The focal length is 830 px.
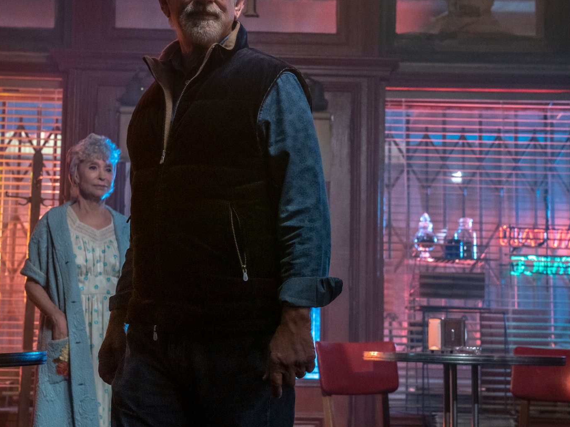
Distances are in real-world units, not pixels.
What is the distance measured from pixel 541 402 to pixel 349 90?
2.25 m

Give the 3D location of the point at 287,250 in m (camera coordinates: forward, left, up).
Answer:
(1.57, -0.01, -0.07)

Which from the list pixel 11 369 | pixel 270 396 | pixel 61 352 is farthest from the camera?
pixel 11 369

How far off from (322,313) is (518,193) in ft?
4.94

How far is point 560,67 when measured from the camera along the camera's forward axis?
17.1 ft

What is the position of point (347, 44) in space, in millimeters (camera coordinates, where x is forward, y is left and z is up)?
(5115, -385, 1046)

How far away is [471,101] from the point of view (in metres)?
5.37

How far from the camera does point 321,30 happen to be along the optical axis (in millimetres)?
5172

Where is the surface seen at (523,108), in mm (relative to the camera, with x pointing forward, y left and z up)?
(5433, -1543, 684)

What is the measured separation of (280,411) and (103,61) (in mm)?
3765

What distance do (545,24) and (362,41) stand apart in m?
1.18

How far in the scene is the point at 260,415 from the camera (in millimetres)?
1564

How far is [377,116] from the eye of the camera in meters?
5.10

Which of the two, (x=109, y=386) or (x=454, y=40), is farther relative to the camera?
(x=454, y=40)

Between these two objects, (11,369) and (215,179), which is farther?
(11,369)

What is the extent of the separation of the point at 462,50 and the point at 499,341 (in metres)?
1.84

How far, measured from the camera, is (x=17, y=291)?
504cm

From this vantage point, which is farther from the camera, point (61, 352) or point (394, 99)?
point (394, 99)

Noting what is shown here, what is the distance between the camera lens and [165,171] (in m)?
1.68

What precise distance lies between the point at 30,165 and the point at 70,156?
4.16 feet

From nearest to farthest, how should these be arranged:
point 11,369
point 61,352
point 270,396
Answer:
point 270,396, point 61,352, point 11,369

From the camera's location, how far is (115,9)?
506 cm

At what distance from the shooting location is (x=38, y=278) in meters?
3.75
